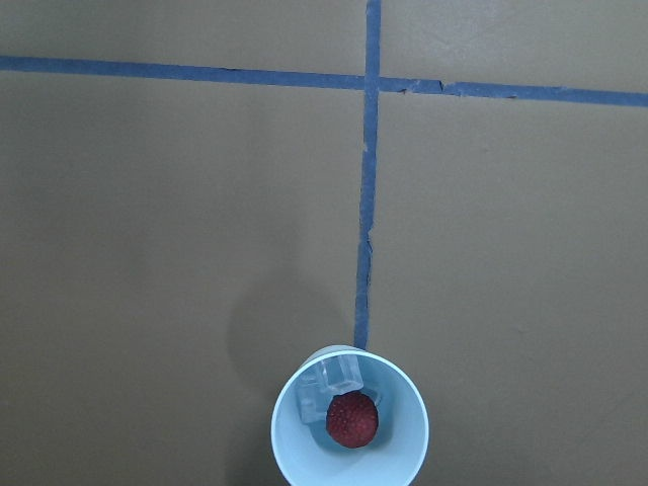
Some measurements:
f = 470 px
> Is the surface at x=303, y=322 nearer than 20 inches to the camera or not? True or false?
True.
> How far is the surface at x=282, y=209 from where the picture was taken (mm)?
317 millimeters.
